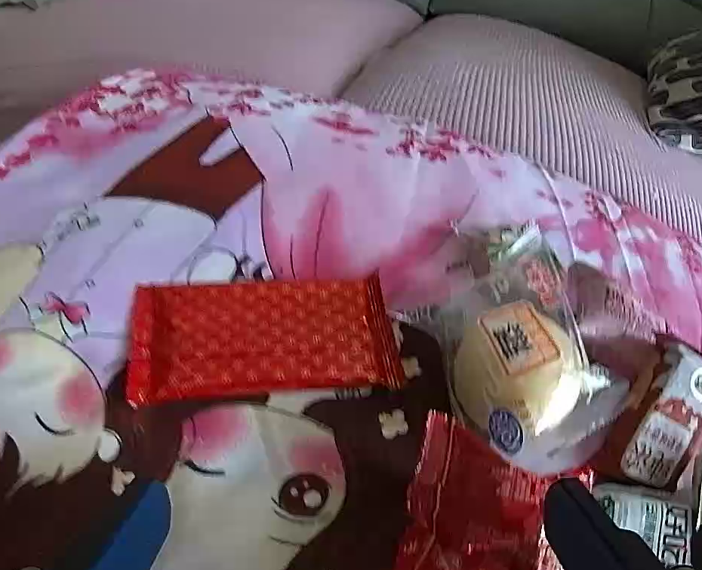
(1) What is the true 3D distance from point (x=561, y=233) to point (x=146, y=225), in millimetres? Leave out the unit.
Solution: 261
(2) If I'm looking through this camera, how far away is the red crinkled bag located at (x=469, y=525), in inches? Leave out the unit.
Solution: 5.2
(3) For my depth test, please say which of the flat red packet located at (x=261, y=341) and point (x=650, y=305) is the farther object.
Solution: point (x=650, y=305)
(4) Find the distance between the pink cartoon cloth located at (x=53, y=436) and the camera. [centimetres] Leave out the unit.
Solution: 16.1
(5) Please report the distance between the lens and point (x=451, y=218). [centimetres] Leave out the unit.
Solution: 28.6
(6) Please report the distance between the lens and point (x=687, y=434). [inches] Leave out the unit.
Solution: 6.6
